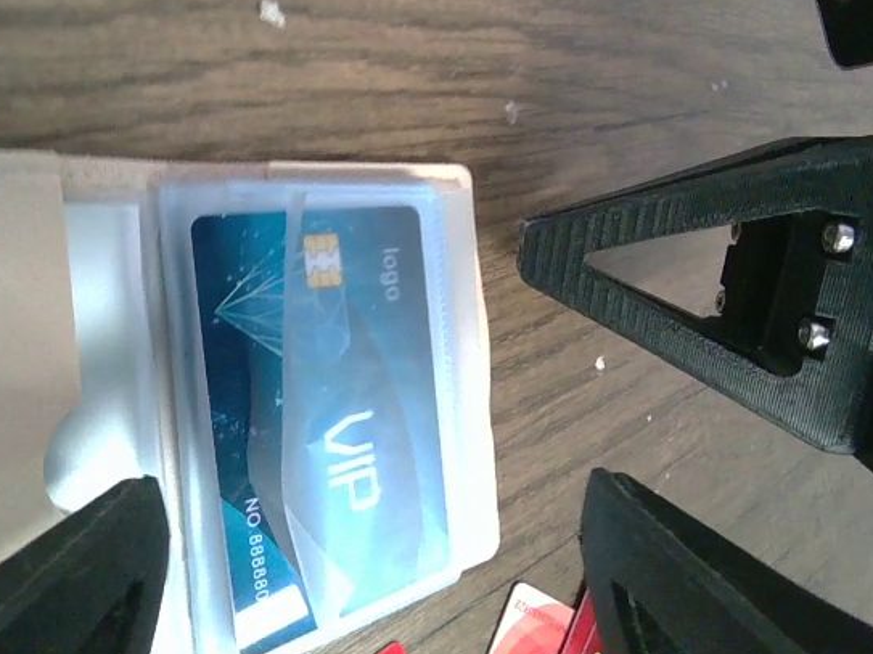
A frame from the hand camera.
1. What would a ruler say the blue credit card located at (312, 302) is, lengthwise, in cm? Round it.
9
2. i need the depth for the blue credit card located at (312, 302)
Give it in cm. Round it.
13
